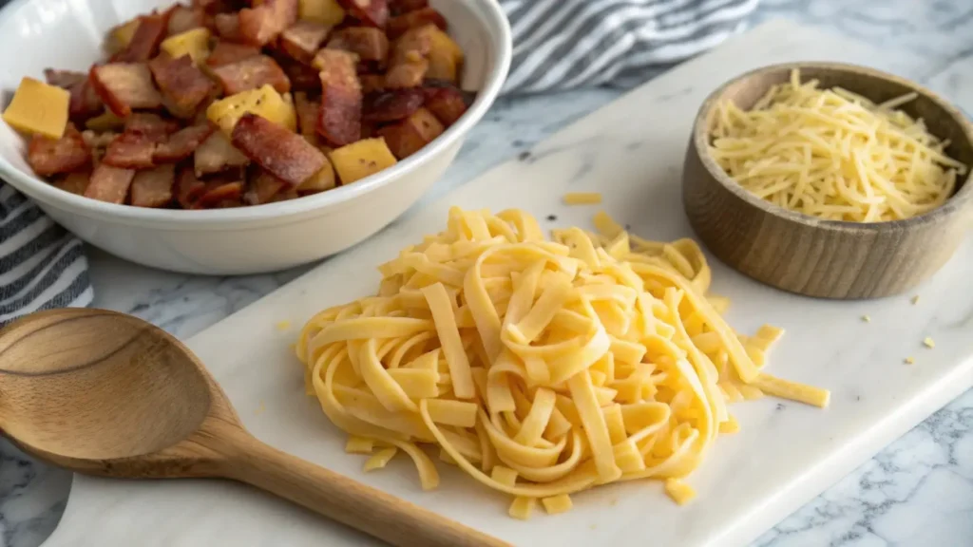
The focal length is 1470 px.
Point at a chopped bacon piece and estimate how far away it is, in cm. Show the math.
Location: (277, 150)
Edges: (236, 126), (317, 171)
Apparent size = √((317 − 236)² + (171 − 126)²) = 93 px
Actual size ≈ 3.9 cm
Distance from the camera = focal length × actual size ÷ apparent size = 1470 × 3.9 ÷ 93 = 61.6 cm
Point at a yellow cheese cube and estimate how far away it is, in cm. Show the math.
Location: (251, 105)
Edges: (206, 112), (292, 105)
Apparent size = √((292 − 206)² + (112 − 105)²) = 86 px
Actual size ≈ 3.6 cm
Distance from the camera = focal length × actual size ÷ apparent size = 1470 × 3.6 ÷ 86 = 61.5 cm
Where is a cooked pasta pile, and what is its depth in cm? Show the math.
Location: (538, 360)
Edges: (296, 352), (826, 391)
Apparent size = √((826 − 296)² + (391 − 352)²) = 531 px
Actual size ≈ 20.4 cm
Distance from the camera = focal length × actual size ÷ apparent size = 1470 × 20.4 ÷ 531 = 56.5 cm
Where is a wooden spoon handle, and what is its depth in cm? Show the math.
Location: (345, 499)
Edges: (226, 454), (508, 545)
Apparent size = √((508 − 226)² + (545 − 454)²) = 296 px
Actual size ≈ 10.8 cm
Distance from the camera = focal length × actual size ÷ apparent size = 1470 × 10.8 ÷ 296 = 53.6 cm
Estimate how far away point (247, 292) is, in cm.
65.5
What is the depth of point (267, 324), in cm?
62.5
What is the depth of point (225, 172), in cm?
62.2
